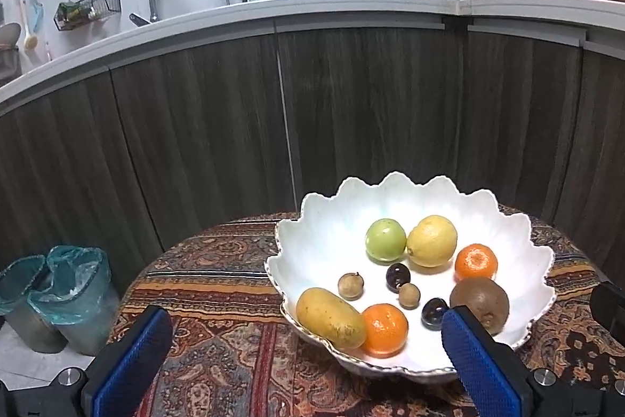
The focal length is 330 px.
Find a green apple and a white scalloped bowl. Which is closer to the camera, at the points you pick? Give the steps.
Green apple: pixel (385, 240), depth ≈ 35.2 cm
White scalloped bowl: pixel (422, 193), depth ≈ 40.7 cm
Compare the depths: 35.2 < 40.7
Closer: green apple
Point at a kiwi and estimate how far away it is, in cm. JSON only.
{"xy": [480, 302], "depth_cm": 24.1}
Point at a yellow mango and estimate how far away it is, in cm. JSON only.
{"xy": [330, 316], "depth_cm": 23.4}
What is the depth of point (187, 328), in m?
0.310
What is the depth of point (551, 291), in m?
0.217
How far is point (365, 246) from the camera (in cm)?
36.8
